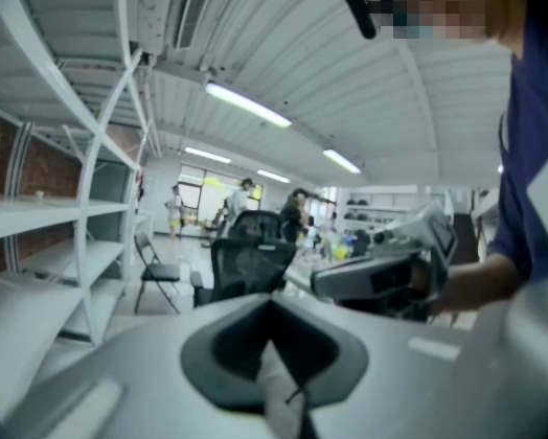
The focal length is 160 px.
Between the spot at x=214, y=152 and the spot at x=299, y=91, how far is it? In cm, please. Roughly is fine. Approx. 297 centimeters
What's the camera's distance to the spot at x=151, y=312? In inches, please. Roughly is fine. Approx. 47 inches
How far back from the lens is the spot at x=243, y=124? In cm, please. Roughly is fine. Approx. 283 centimeters
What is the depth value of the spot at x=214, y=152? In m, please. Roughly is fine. Approx. 4.00 meters
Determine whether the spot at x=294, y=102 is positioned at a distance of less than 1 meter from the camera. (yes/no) No
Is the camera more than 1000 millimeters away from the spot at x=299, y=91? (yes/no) Yes
